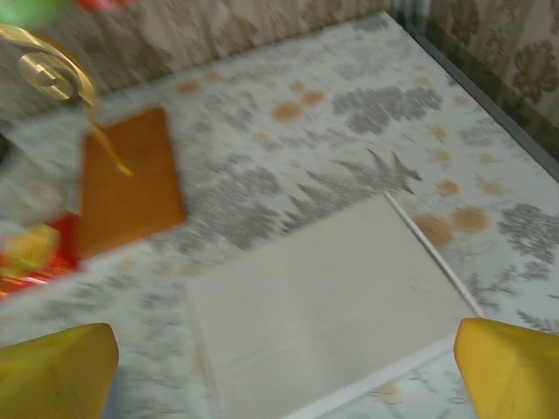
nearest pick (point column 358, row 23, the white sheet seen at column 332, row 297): the white sheet seen at column 332, row 297
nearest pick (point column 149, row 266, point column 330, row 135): point column 149, row 266
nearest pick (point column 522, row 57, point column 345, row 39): point column 522, row 57
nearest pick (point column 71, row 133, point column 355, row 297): point column 355, row 297
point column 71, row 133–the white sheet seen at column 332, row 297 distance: 47 cm
